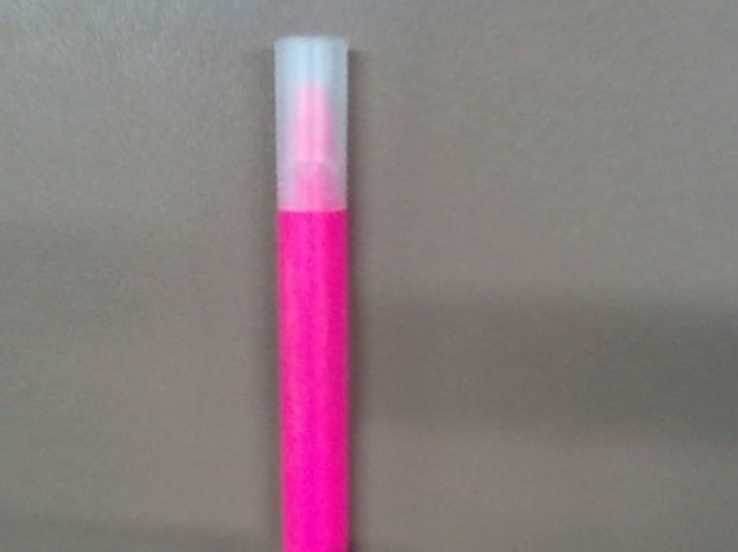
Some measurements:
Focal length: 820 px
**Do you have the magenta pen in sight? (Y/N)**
Y

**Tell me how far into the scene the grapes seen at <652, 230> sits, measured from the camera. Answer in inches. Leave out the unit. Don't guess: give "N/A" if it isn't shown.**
N/A

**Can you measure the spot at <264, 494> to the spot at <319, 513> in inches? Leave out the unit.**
0.7

